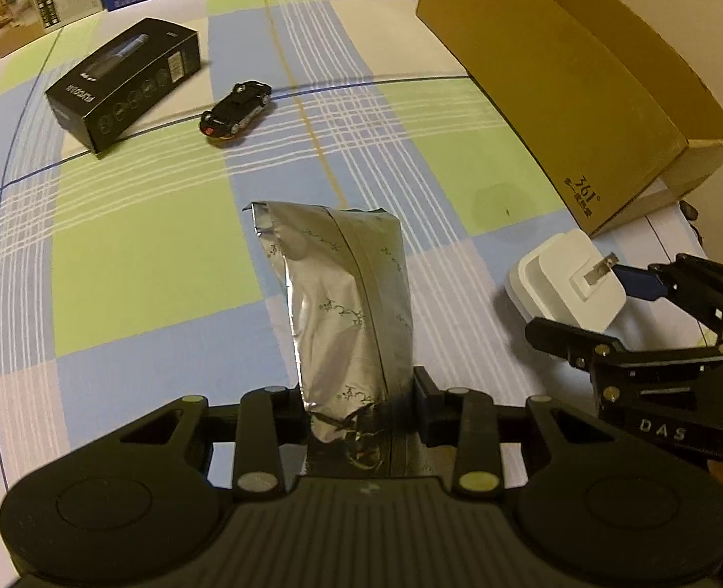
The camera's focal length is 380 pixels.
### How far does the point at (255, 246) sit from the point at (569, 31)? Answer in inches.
Approx. 11.0 inches.

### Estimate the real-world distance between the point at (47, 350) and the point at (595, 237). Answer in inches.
Approx. 16.9 inches.

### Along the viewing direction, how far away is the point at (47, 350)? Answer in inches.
Approx. 7.2 inches.

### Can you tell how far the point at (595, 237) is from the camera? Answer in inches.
Approx. 11.0 inches.

